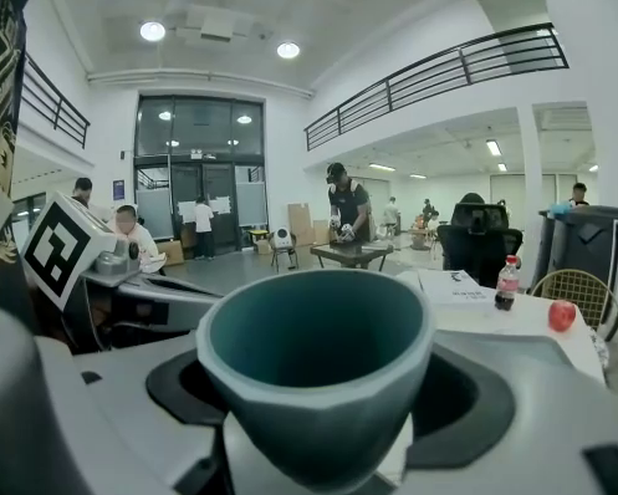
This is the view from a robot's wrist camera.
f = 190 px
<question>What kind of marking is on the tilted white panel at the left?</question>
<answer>It has a black and white square marker pattern, a bit like a simple QR code.</answer>
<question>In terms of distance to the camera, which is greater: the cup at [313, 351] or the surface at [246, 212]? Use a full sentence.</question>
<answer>Of the pair the cup at [313, 351] and the surface at [246, 212], the one farther out is the surface at [246, 212].</answer>
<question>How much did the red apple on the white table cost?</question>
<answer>Can't tell from the photo.</answer>
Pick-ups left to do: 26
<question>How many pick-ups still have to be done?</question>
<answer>There are 26 pick-ups left to do.</answer>
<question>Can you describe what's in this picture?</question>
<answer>A teal cup-like container sits close to the camera in a large white room with several people, tables, a bottle of dark drink and a red fruit.</answer>
